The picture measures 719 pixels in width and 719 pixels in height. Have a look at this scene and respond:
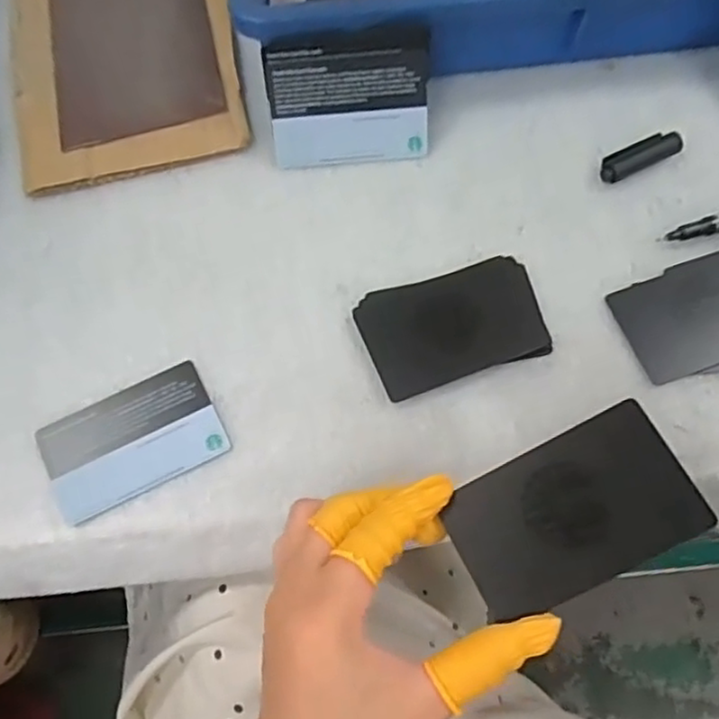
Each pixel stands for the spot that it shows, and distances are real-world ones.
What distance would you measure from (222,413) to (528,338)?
0.158 metres

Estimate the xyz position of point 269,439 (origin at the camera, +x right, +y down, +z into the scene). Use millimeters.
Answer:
(-44, 40, 329)

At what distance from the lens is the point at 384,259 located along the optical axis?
37.1 cm

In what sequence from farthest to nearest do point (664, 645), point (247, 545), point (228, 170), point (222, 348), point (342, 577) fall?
point (664, 645), point (228, 170), point (222, 348), point (247, 545), point (342, 577)

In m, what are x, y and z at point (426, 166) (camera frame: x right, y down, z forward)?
(0.037, -0.107, 0.393)

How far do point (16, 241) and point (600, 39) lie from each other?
342 millimetres

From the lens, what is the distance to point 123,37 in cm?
42.8

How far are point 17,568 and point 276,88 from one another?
278mm

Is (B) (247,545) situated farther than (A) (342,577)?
Yes

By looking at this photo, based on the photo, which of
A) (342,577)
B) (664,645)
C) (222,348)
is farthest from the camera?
(664,645)

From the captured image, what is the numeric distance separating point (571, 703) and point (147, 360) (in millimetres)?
922

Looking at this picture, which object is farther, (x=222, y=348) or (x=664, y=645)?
(x=664, y=645)

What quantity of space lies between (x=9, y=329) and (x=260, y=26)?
203 millimetres

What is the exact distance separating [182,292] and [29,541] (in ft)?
0.479

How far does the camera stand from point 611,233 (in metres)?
0.374

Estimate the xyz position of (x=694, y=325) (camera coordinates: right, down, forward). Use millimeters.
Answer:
(168, -16, 351)

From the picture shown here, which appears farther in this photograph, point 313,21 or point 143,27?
point 143,27

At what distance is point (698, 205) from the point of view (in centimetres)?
37.8

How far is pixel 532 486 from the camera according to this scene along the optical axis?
0.848 ft

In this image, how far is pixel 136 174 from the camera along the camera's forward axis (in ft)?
1.288

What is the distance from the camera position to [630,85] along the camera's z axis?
40.8 centimetres

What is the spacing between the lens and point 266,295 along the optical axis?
0.361 m

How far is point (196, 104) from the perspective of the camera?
401mm
